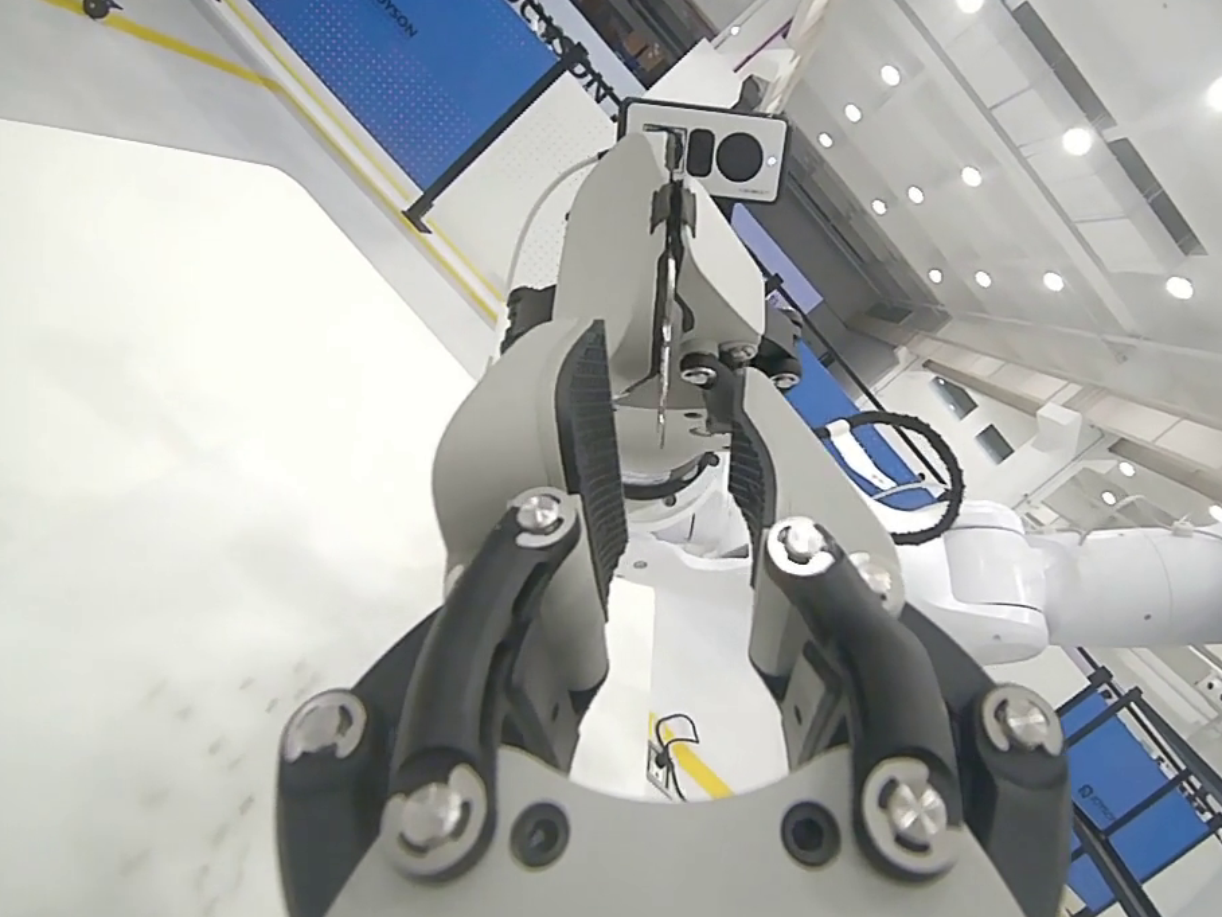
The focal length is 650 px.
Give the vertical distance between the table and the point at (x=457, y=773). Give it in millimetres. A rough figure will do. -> 206
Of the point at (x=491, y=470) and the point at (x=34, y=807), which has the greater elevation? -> point at (x=491, y=470)
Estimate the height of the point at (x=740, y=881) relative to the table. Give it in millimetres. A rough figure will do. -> 224
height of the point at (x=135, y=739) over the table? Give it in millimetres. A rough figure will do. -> 0
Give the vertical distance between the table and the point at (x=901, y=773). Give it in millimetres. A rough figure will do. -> 240
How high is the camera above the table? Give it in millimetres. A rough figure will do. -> 253
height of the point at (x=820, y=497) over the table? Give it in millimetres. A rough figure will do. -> 248
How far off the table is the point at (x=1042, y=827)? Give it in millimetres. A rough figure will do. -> 247
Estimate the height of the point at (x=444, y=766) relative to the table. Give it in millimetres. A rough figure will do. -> 205
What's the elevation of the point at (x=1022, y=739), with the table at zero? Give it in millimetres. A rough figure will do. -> 251
